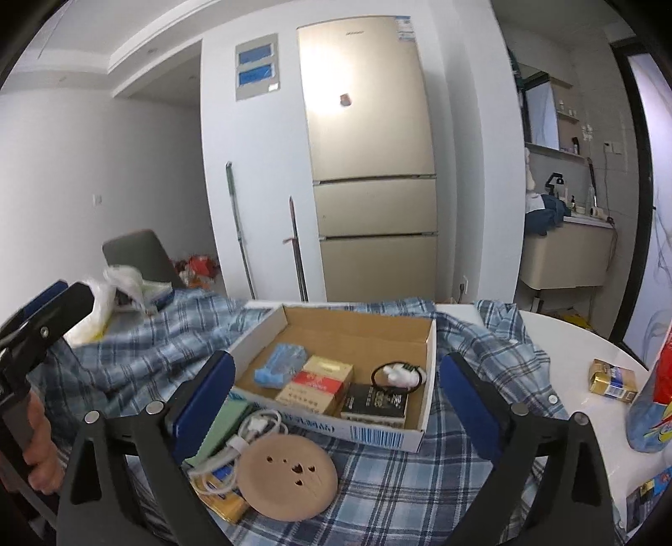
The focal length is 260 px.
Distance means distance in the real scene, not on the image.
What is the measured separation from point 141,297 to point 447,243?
1.642m

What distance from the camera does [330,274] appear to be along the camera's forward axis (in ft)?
3.955

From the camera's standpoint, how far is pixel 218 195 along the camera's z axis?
1666 millimetres

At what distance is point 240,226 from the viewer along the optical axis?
5.688 ft

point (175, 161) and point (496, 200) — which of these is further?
point (175, 161)

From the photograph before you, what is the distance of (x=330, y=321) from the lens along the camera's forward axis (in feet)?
1.290

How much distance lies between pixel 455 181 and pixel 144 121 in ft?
10.575

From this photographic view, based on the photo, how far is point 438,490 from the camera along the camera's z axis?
0.151 m

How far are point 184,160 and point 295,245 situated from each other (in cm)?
257.9

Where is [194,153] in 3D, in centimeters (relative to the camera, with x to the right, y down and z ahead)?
(-191.3, -173.3, 283.7)

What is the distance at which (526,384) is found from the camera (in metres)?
0.199

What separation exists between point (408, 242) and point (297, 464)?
40.37 inches

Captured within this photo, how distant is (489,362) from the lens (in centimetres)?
24.1

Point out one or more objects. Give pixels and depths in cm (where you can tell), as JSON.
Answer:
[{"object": "green cloth", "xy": [222, 424], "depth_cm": 21.3}, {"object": "box", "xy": [429, 378], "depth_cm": 25.0}, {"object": "white tabletop", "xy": [567, 348]}, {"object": "shirt", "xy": [138, 353], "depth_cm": 32.7}]

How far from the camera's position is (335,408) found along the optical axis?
0.251 metres

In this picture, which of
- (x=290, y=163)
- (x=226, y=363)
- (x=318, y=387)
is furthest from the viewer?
(x=290, y=163)

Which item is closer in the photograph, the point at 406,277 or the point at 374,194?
the point at 374,194

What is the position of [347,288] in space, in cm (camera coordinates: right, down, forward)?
(5.7, 3.6, 121.6)
